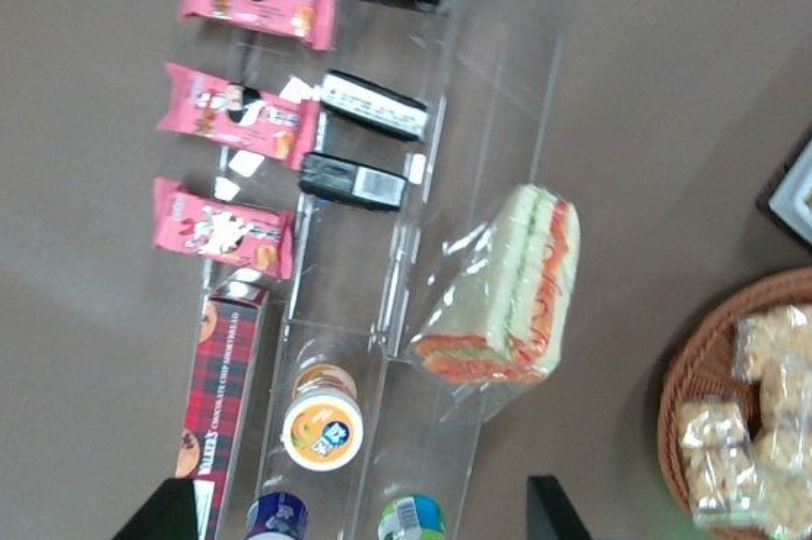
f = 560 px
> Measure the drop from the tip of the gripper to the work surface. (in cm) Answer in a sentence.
The fingertips are 38.9 cm off the work surface.
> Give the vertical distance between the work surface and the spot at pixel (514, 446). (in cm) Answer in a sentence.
The spot at pixel (514, 446) is 0.0 cm above the work surface.
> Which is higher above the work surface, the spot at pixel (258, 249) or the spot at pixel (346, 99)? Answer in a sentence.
Of the spot at pixel (258, 249) and the spot at pixel (346, 99), the spot at pixel (346, 99) is higher.
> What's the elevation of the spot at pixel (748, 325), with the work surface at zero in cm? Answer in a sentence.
Relative to the work surface, the height of the spot at pixel (748, 325) is 4.1 cm.
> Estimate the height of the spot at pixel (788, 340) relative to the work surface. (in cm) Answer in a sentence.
The spot at pixel (788, 340) is 4.4 cm above the work surface.
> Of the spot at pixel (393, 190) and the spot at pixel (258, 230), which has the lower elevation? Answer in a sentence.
The one that's lower is the spot at pixel (258, 230).
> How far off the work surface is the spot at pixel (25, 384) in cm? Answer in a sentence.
The spot at pixel (25, 384) is 0.0 cm above the work surface.
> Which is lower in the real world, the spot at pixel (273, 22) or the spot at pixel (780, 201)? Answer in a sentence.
The one that's lower is the spot at pixel (780, 201).
